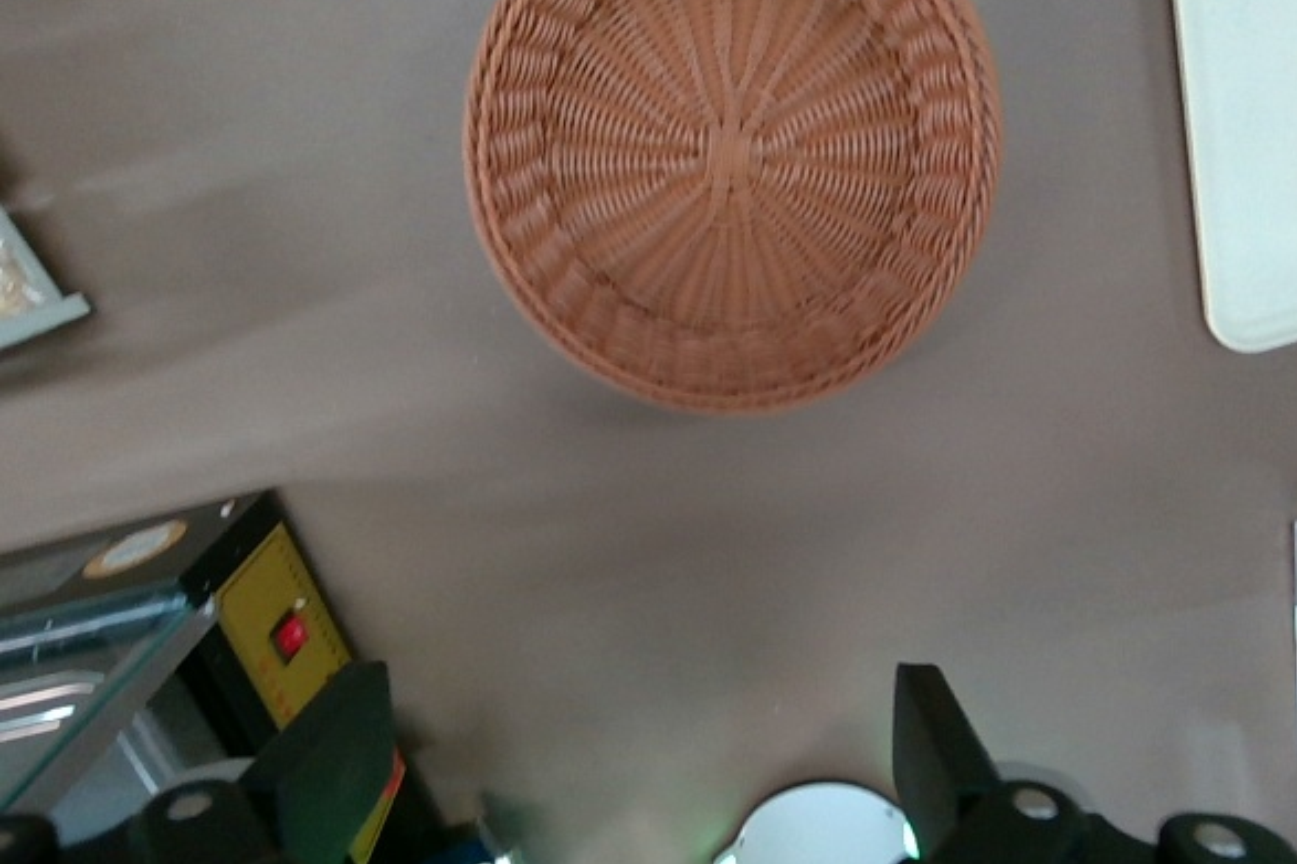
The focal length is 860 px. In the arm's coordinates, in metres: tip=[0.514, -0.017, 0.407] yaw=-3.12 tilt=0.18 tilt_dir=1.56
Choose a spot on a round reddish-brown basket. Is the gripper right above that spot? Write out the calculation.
Round reddish-brown basket: pixel (734, 116)
Where the gripper would land: (693, 274)
Error right in the picture: about 0.026 m
Error up in the picture: about 0.093 m
Picture right, in the arm's axes = (cos(yaw), sin(yaw)) = (cos(-3.12), sin(-3.12)) = (-1.000, -0.022)
Picture up, in the arm's axes = (-sin(yaw), cos(yaw)) = (0.022, -1.000)
Move = error right * picture right + error up * picture up = 0.026 * (-1.000, -0.022) + 0.093 * (0.022, -1.000) = (-0.024, -0.094) m
Goal = tip + move = (0.514, -0.017) + (-0.024, -0.094) = (0.490, -0.111) m
Distance to move = sqrt((-0.024)^2 + (-0.094)^2) = 0.097 m
Lined up (within 0.02 m)? 0.097 >= 0.02, so no
